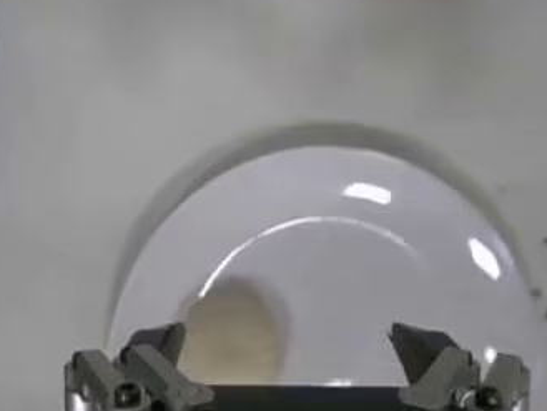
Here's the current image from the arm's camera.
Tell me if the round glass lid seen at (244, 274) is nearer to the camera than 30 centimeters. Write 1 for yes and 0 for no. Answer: round glass lid not visible
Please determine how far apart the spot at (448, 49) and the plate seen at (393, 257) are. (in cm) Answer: 17.2
